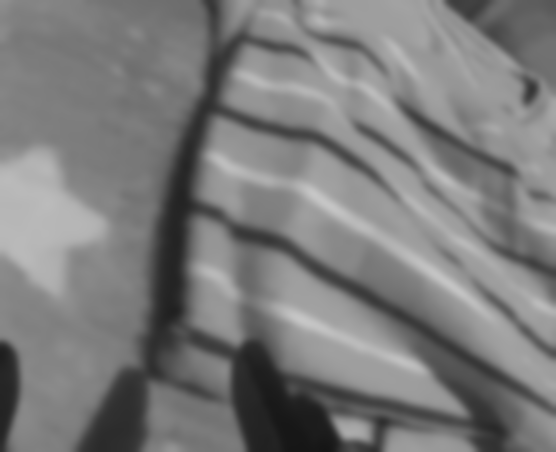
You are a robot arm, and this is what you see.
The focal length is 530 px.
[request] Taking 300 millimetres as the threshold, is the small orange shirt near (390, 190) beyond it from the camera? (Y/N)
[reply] N
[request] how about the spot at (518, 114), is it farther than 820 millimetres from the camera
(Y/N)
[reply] N
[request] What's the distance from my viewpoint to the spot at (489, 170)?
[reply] 254 millimetres from the camera.
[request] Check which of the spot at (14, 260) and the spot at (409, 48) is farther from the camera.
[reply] That's the spot at (409, 48).
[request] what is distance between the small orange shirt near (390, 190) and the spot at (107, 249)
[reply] roughly 112 millimetres
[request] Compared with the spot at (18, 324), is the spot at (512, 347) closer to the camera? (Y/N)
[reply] N
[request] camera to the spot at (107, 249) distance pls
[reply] 177 millimetres or so.
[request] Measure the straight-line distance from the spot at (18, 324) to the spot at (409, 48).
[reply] ~236 millimetres
